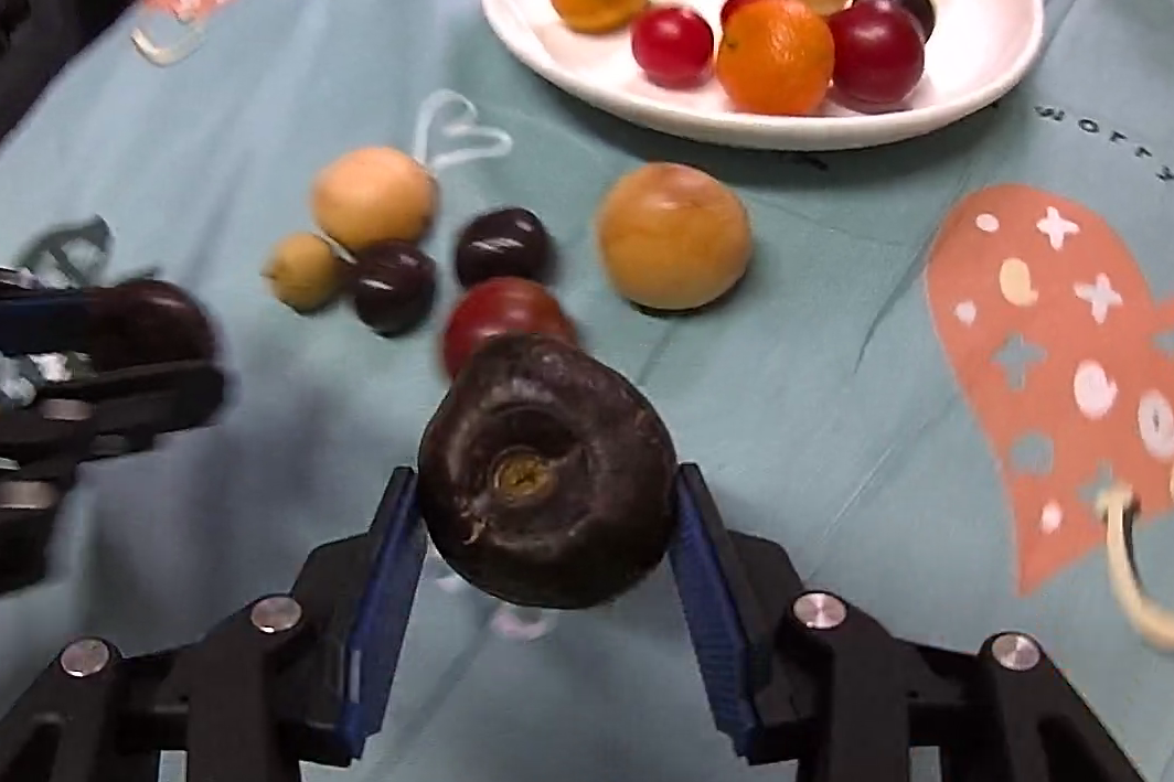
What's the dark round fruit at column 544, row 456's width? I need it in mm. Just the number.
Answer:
47
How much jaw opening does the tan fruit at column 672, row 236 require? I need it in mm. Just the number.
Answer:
44
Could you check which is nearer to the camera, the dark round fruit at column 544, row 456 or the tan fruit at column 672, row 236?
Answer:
dark round fruit
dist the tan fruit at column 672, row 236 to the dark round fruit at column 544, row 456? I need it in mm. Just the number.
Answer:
90
